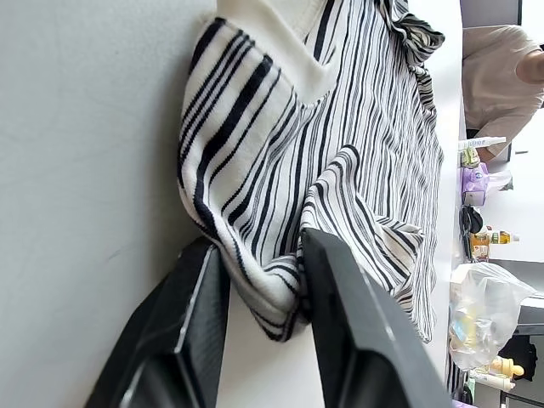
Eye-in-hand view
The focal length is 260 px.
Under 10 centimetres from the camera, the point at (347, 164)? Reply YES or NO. NO.
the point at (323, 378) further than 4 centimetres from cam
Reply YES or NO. YES.
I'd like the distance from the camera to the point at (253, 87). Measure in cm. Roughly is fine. Its depth is about 7 centimetres.
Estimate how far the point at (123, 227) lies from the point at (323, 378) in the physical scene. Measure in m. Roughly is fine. Close to 0.07 metres.
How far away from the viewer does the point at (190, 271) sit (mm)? Maybe 66 millimetres.
